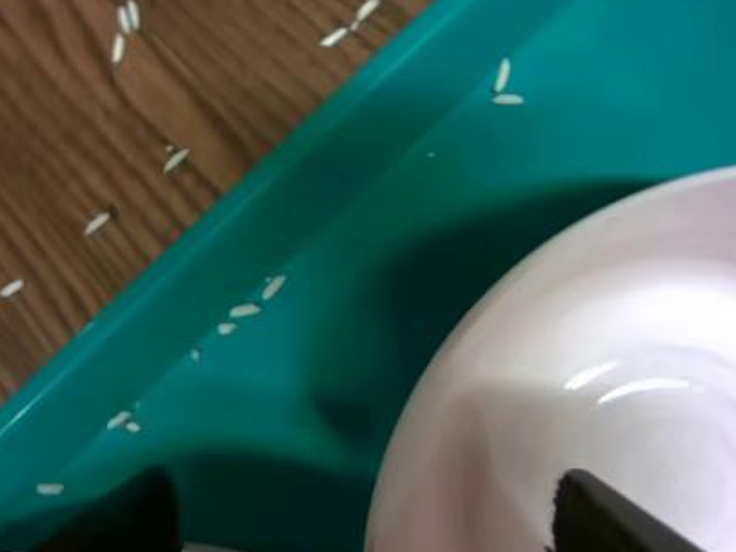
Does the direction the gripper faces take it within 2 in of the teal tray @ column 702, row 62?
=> no
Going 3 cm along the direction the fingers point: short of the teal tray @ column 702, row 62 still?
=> yes
